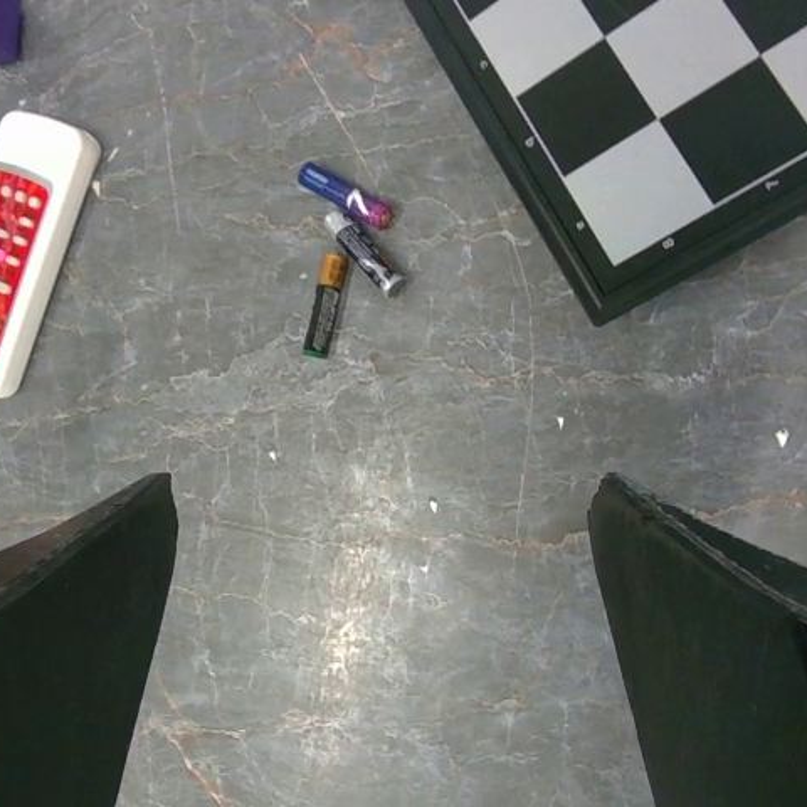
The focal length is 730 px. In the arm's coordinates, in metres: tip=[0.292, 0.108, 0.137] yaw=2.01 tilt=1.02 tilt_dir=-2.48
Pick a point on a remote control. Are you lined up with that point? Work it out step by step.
Remote control: pixel (44, 155)
Where the gripper would land if lowered straight down: (503, 481)
Error right in the picture: about -0.207 m
Error up in the picture: about 0.149 m
Picture right, in the arm's axes = (cos(yaw), sin(yaw)) = (cos(2.01), sin(2.01)) = (-0.425, 0.905)
Picture up, in the arm's axes = (-sin(yaw), cos(yaw)) = (-0.905, -0.425)
Move = error right * picture right + error up * picture up = -0.207 * (-0.425, 0.905) + 0.149 * (-0.905, -0.425) = (-0.047, -0.251) m
Target = tip + move = (0.292, 0.108) + (-0.047, -0.251) = (0.245, -0.143) m
Length of the move = sqrt((-0.047)^2 + (-0.251)^2) = 0.255 m
Lined up (within 0.02 m)? 0.255 >= 0.02, so no
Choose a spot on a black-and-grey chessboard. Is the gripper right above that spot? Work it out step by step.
Black-and-grey chessboard: pixel (683, 116)
Where the gripper would land if lowered straight down: (503, 481)
Error right in the picture: about 0.066 m
Error up in the picture: about 0.119 m
Picture right, in the arm's axes = (cos(yaw), sin(yaw)) = (cos(2.01), sin(2.01)) = (-0.425, 0.905)
Picture up, in the arm's axes = (-sin(yaw), cos(yaw)) = (-0.905, -0.425)
Move = error right * picture right + error up * picture up = 0.066 * (-0.425, 0.905) + 0.119 * (-0.905, -0.425) = (-0.136, 0.009) m
Target = tip + move = (0.292, 0.108) + (-0.136, 0.009) = (0.156, 0.117) m
Length of the move = sqrt((-0.136)^2 + 0.009^2) = 0.136 m
Lined up (within 0.02 m)? 0.136 >= 0.02, so no
